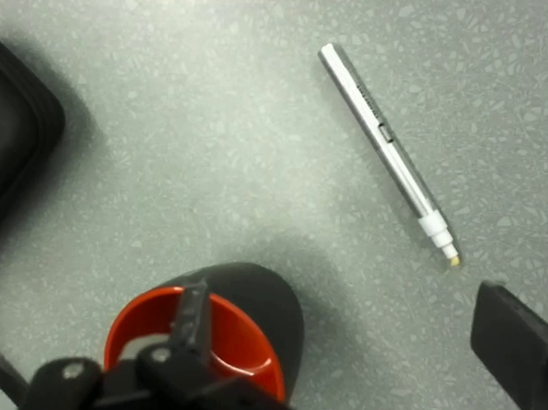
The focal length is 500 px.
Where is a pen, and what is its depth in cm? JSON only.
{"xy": [391, 151], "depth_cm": 25.9}
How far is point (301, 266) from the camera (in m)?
0.290
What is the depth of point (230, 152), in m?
0.290
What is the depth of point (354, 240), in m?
0.277
